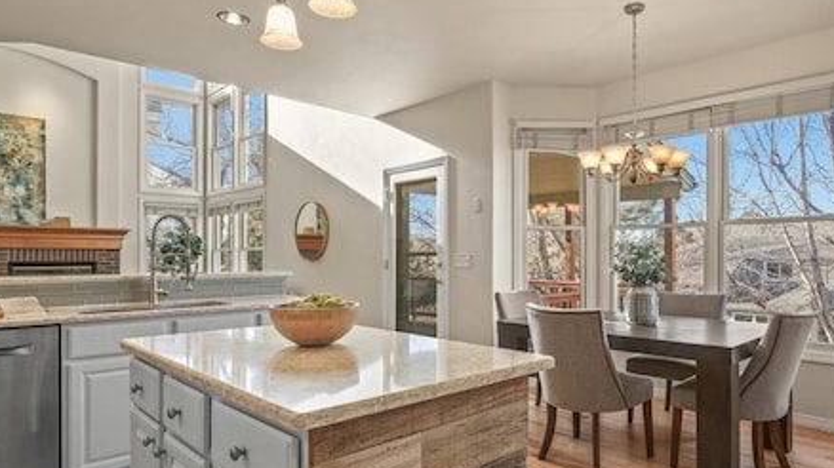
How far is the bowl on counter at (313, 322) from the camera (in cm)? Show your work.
Endpoints: (270, 320), (356, 318)
True size ≈ 27.3 cm
Size in pixels = √((356 - 270)² + (320 - 318)²) = 86 px
Focal length ≈ 540 px
Distance from the camera = focal length · true size / size in pixels = 540 · 27.3 / 86 = 171.4 cm
